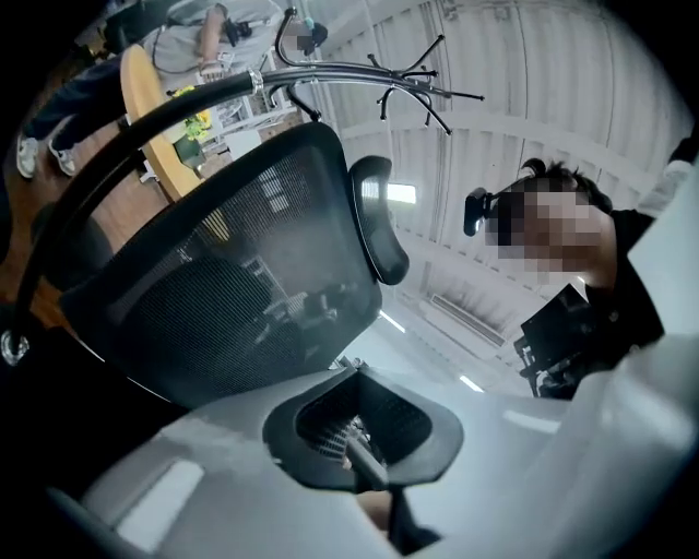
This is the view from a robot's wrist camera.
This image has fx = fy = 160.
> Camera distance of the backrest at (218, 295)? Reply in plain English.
The backrest at (218, 295) appears at a camera distance of 7.0 in.
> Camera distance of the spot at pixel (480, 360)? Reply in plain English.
The spot at pixel (480, 360) appears at a camera distance of 91.9 in.
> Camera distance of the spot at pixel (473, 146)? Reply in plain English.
The spot at pixel (473, 146) appears at a camera distance of 44.7 in.
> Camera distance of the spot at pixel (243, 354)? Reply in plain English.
The spot at pixel (243, 354) appears at a camera distance of 8.5 in.
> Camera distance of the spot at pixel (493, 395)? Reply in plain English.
The spot at pixel (493, 395) appears at a camera distance of 99.0 in.
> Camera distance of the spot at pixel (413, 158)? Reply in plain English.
The spot at pixel (413, 158) appears at a camera distance of 67.0 in.
